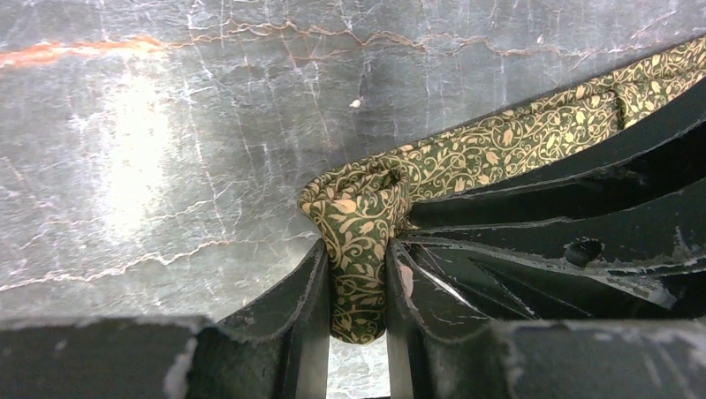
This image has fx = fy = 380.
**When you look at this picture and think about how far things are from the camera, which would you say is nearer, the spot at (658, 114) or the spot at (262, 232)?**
the spot at (658, 114)

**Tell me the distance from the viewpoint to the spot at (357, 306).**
~0.124 metres

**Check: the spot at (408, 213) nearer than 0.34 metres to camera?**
yes

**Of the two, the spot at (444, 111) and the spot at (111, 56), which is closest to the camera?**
the spot at (111, 56)

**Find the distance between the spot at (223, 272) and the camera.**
~0.174 metres

